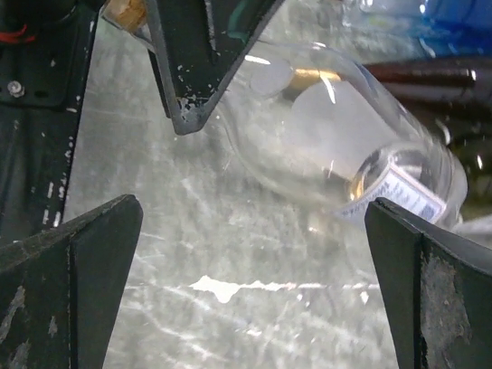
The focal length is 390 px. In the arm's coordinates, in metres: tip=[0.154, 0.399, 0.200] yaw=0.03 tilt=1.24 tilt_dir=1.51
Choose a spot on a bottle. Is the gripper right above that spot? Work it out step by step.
Bottle: pixel (429, 3)
Where the gripper would land: (199, 259)
Error right in the picture ~ 0.208 m
Error up in the picture ~ 0.251 m
Picture right, in the arm's axes = (cos(yaw), sin(yaw)) = (cos(0.03), sin(0.03)) = (1.000, 0.030)
Picture up, in the arm's axes = (-sin(yaw), cos(yaw)) = (-0.030, 1.000)
Move = error right * picture right + error up * picture up = 0.208 * (1.000, 0.030) + 0.251 * (-0.030, 1.000) = (0.200, 0.257) m
New position = tip + move = (0.154, 0.399) + (0.200, 0.257) = (0.354, 0.656) m
Distance to move = sqrt(0.200**2 + 0.257**2) = 0.326 m
Lined up (within 0.02 m)? 0.326 >= 0.02, so no
